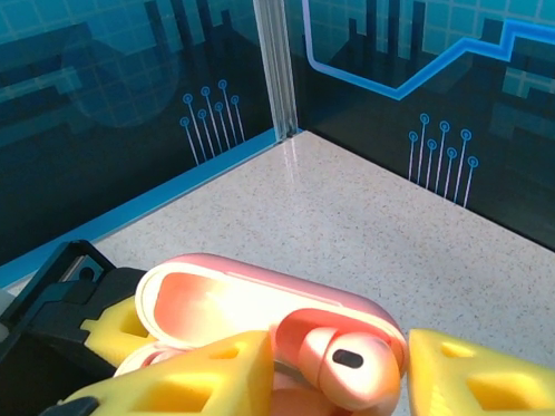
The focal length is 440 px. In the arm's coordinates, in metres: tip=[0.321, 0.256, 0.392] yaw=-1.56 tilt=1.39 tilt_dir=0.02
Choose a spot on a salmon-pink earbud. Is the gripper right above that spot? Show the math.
Salmon-pink earbud: at (348, 365)
Spot straight below the gripper: (336, 351)
Error right in the picture ≈ 0.003 m
Error up in the picture ≈ -0.005 m
Picture right, in the arm's axes = (cos(yaw), sin(yaw)) = (cos(-1.56), sin(-1.56)) = (0.011, -1.000)
Picture up, in the arm's axes = (-sin(yaw), cos(yaw)) = (1.000, 0.011)
Move = error right * picture right + error up * picture up = 0.003 * (0.011, -1.000) + (-0.005) * (1.000, 0.011) = (-0.005, -0.003) m
Target = tip + move = (0.321, 0.256) + (-0.005, -0.003) = (0.316, 0.253) m
Length of the move = sqrt((-0.005)^2 + (-0.003)^2) = 0.006 m
Lined up (within 0.02 m)? 0.006 < 0.02, so yes
